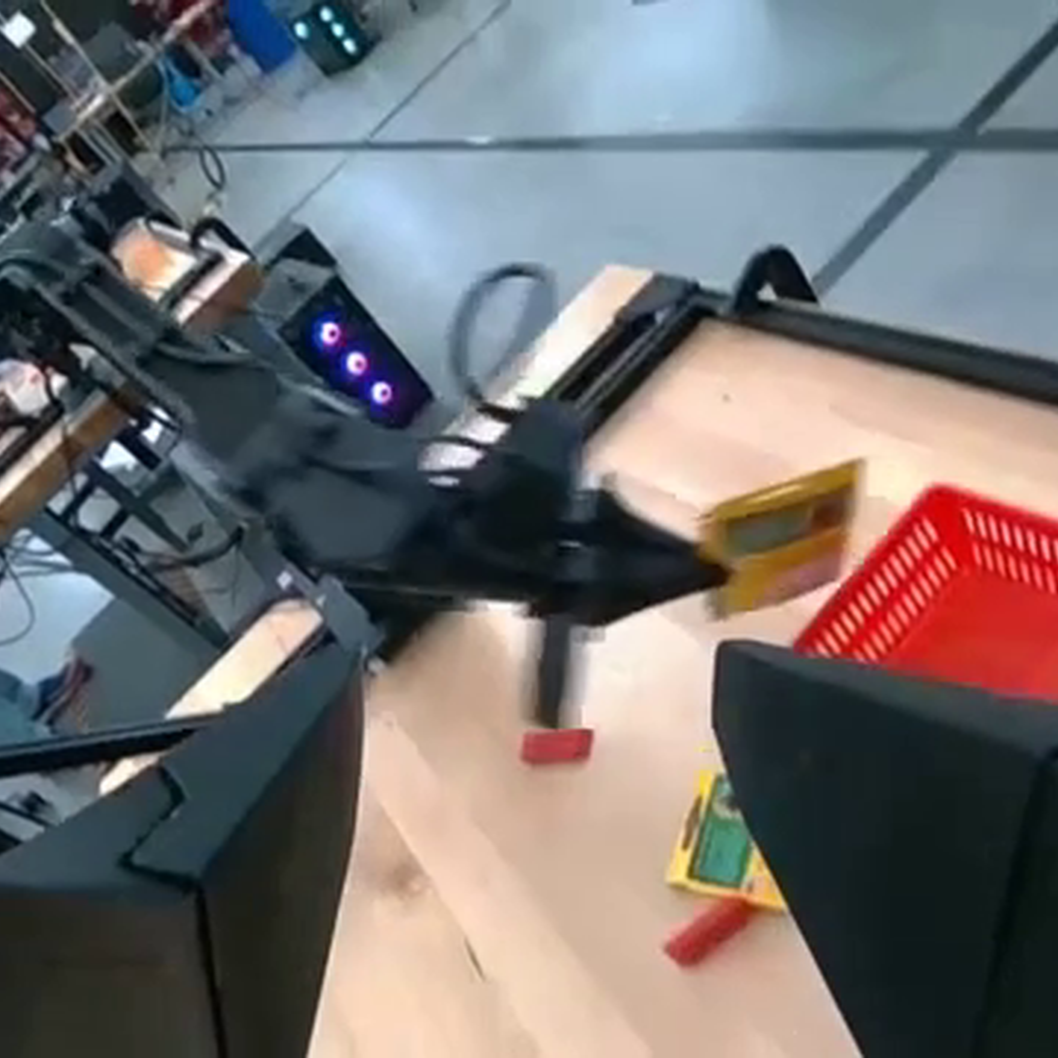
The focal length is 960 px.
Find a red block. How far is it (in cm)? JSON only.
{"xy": [721, 921], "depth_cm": 48.1}
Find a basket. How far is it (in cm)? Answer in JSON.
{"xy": [983, 601], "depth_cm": 51.6}
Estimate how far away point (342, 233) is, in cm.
439.3
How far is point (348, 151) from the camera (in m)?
5.066
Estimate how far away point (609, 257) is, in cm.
280.2
